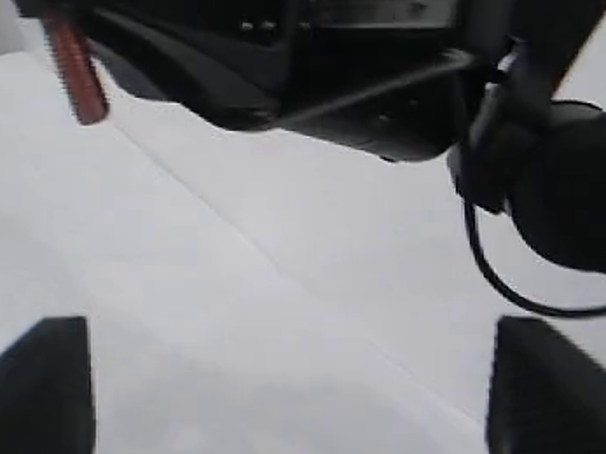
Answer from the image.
(1) Which sits closer to the camera, the surface at 287,11 or the surface at 72,227, in this frame?
Solution: surface at 287,11
(2) What's the camera's distance to the surface at 430,56 (inches)? Just the number.
Solution: 9.0
(3) What is the distance between the camera and the surface at 308,407 (inches)? Just the number.
Solution: 22.7
(4) Say the depth of the surface at 316,236. In inches, please. Just the number.
Solution: 29.6
